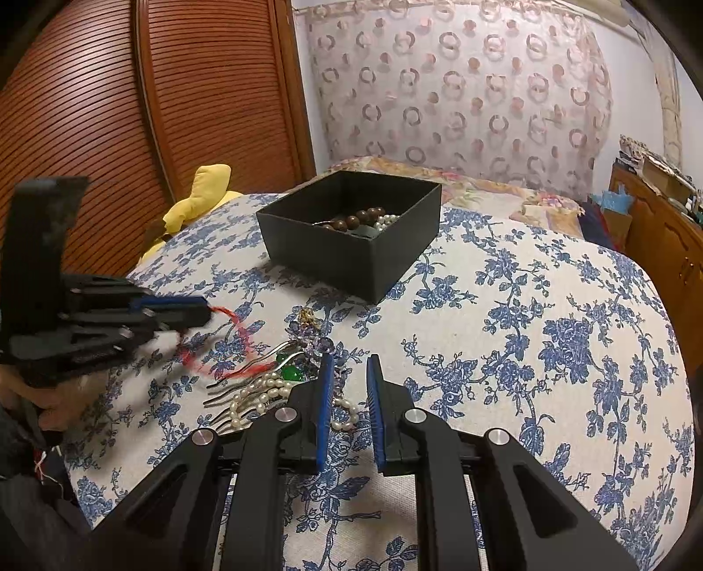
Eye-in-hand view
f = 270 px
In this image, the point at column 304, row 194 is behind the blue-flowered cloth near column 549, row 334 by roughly 111 millimetres.
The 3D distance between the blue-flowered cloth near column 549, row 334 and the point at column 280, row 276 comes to 235 millimetres.
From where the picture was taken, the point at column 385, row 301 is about 208 millimetres away.
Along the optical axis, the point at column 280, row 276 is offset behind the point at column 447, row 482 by 198 millimetres.
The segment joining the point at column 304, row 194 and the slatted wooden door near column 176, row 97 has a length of 846 millimetres.
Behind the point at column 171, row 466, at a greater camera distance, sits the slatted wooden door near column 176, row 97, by 534 millimetres.
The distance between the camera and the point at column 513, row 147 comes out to 1455 millimetres.
